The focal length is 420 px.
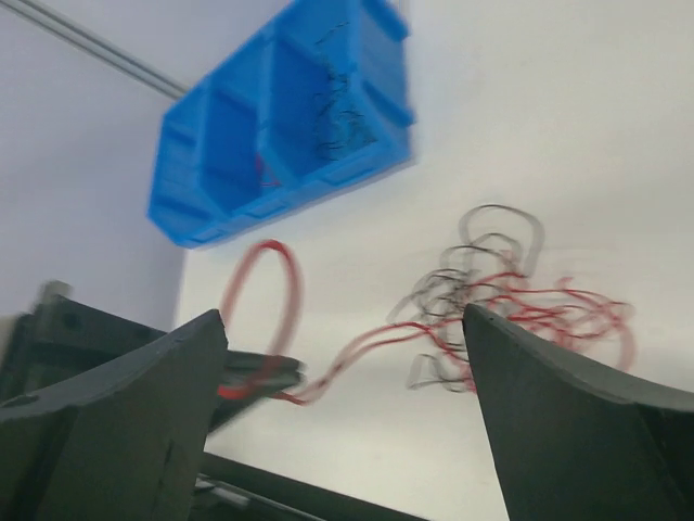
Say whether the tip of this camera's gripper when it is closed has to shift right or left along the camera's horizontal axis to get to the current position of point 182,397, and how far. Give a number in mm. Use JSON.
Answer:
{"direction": "left", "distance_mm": 42}

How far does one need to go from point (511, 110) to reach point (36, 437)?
46.3cm

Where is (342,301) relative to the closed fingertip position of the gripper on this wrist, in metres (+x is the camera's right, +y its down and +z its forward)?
(-0.006, 0.025, 0.366)

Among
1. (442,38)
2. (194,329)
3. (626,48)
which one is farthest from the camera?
(442,38)

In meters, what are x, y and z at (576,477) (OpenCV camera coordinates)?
(0.042, 0.039, 0.078)

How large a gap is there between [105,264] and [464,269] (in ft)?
2.163

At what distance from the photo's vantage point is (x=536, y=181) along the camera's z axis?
393 millimetres

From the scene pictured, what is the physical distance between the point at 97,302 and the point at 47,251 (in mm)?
116

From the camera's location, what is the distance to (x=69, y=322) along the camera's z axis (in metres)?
0.188

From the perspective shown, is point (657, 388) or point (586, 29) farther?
point (586, 29)

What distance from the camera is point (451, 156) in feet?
1.520

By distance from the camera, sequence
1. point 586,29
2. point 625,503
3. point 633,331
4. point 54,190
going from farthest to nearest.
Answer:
point 54,190 → point 586,29 → point 633,331 → point 625,503

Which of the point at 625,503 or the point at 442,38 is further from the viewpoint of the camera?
the point at 442,38

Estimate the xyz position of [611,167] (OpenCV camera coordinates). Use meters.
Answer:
(0.221, -0.083, 0.353)

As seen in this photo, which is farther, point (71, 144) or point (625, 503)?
point (71, 144)

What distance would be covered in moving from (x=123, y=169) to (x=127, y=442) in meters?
0.858

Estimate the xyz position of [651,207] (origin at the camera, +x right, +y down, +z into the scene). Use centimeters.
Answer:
(23.6, -4.5, 32.6)

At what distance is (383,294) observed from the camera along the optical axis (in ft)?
1.567

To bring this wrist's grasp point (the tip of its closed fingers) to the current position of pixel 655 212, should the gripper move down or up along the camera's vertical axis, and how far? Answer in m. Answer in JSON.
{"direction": "up", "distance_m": 0.059}

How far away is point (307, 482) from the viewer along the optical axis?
0.483 metres

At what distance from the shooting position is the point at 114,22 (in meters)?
0.750

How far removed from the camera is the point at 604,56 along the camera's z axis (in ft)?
1.244

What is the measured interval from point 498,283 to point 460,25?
1.062 feet

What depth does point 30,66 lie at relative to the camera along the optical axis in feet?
2.353

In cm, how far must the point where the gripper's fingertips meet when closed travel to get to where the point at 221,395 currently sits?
11.0

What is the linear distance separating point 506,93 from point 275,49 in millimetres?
309

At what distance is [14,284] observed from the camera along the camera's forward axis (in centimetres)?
66.3
